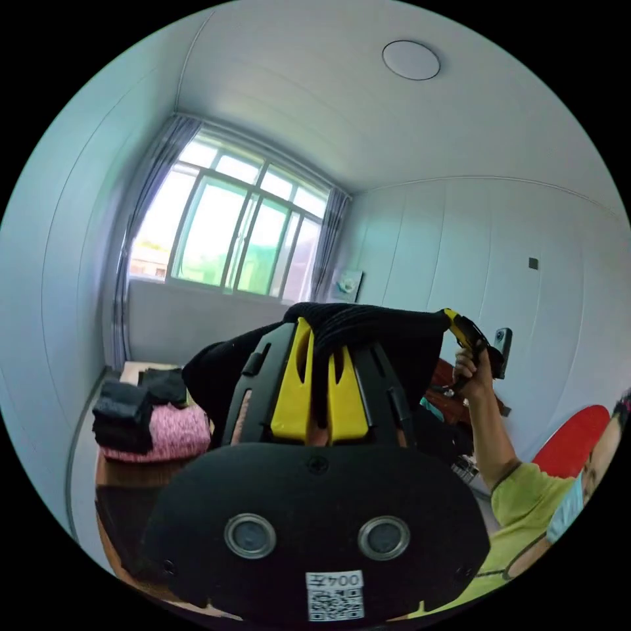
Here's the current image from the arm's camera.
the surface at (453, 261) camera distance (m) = 1.71
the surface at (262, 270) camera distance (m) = 2.55
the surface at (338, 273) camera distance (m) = 3.01
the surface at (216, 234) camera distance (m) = 2.00
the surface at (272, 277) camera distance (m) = 2.67
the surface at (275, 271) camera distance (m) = 2.67
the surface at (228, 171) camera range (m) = 1.81
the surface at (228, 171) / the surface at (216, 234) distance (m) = 0.92
